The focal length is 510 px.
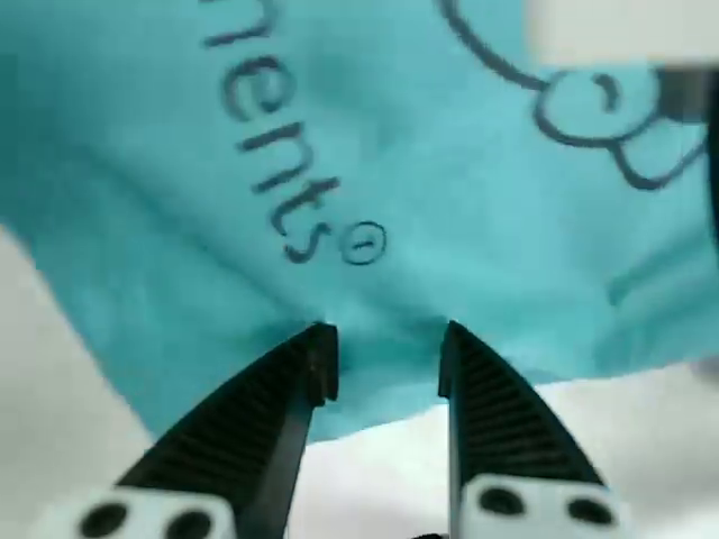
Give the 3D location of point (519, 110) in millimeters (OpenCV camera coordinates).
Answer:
(33, -33, 105)

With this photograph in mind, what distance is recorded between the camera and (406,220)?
11.6 centimetres

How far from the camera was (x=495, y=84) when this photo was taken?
10.1 cm

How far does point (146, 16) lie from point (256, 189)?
0.121ft

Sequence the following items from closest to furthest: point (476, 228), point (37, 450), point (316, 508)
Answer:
point (476, 228), point (37, 450), point (316, 508)

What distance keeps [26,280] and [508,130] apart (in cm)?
12.3

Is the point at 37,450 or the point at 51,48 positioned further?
the point at 37,450

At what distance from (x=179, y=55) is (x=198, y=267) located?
0.047 m

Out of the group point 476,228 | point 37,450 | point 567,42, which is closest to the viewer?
point 567,42

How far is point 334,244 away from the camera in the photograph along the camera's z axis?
0.118 meters

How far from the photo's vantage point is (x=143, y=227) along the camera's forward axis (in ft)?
0.374

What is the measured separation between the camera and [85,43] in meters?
0.092

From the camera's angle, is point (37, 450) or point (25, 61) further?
point (37, 450)

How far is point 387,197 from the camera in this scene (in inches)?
4.45

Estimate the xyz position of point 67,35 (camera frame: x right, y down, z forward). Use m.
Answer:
(-0.053, -0.042, 0.092)

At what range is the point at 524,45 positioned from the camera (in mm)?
98

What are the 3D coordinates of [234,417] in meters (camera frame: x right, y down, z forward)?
(-0.024, 0.028, 0.097)

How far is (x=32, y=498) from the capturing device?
0.191 meters

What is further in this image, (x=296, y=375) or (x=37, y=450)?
(x=37, y=450)

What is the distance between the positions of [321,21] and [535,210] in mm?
62

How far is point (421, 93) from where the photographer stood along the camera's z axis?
0.332ft
